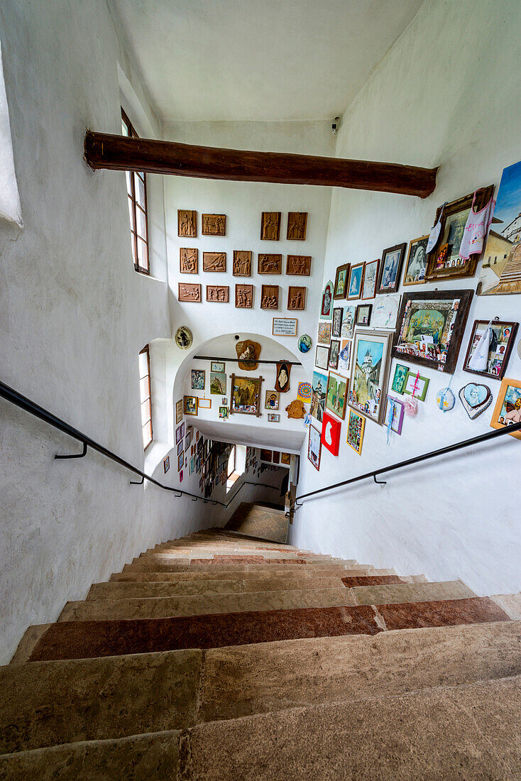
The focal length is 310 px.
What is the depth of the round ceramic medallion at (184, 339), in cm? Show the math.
Endpoints: (184, 326), (184, 350)
Physical span ≈ 35.6 cm
Span in the image = 350 − 326 = 24 px
Distance from the camera = focal length × physical span ÷ span in the image = 310 × 35.6 ÷ 24 = 459.8 cm
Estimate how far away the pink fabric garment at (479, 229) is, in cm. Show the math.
Endpoints: (491, 197), (475, 253)
Physical span ≈ 30.9 cm
Span in the image = √((491 − 475)² + (253 − 197)²) = 58 px
Distance from the camera = focal length × physical span ÷ span in the image = 310 × 30.9 ÷ 58 = 165.2 cm
